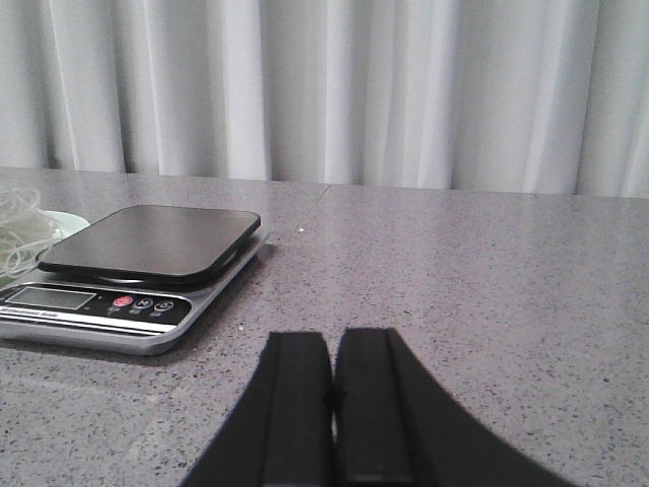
Which is closer to the camera if you compare pixel column 571, row 166 and pixel column 605, row 335? Return JSON.
Answer: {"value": "pixel column 605, row 335"}
From the camera's viewpoint, is pixel column 47, row 296 closer in than pixel column 142, row 430? Return JSON.
Answer: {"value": false}
Tell me how far into the scene pixel column 185, row 264 sits, measured from the camera. (in cm) A rough figure will do. Return JSON.
Answer: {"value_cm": 37}
From the camera's point of view, is pixel column 97, row 118 more than 100 cm away? Return JSON.
Answer: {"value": false}
what is distance of pixel column 641, row 93 to the camera
(in cm) A rough figure will do. Return JSON.
Answer: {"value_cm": 63}
Estimate the real-world distance between pixel column 185, row 264 and pixel column 47, row 296. (in cm) A rough figure will do. Return JSON.
Answer: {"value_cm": 9}
